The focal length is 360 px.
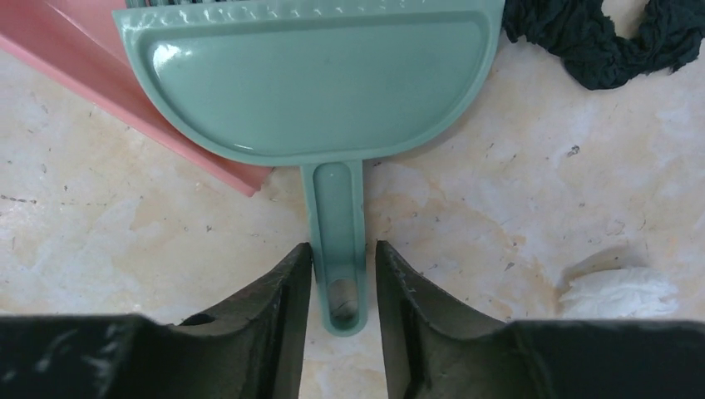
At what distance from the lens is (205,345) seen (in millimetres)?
45

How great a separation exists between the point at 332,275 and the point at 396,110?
0.238 feet

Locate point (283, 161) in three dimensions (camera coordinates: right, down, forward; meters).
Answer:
(-0.024, -0.014, 0.125)

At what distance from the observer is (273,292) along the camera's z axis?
95mm

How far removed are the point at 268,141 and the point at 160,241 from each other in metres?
0.065

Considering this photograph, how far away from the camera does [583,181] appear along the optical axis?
154 millimetres

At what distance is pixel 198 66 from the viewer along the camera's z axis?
0.365 feet

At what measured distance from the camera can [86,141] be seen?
13.0 centimetres

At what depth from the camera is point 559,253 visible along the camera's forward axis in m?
0.164

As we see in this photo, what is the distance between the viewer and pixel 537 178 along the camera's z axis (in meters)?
0.152

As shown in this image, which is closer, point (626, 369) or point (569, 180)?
point (626, 369)

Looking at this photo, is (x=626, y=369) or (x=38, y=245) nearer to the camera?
(x=626, y=369)

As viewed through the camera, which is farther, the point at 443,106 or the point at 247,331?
the point at 443,106

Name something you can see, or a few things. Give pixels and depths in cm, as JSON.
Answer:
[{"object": "dark scrap", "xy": [599, 33], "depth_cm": 12.5}, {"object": "brush handle", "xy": [335, 224], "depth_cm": 14.2}]

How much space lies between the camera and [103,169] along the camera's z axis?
0.134 meters

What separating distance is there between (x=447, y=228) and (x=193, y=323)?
0.112 meters

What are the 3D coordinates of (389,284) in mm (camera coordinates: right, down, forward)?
(11, 24, 103)

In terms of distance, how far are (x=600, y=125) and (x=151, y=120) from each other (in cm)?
17.2
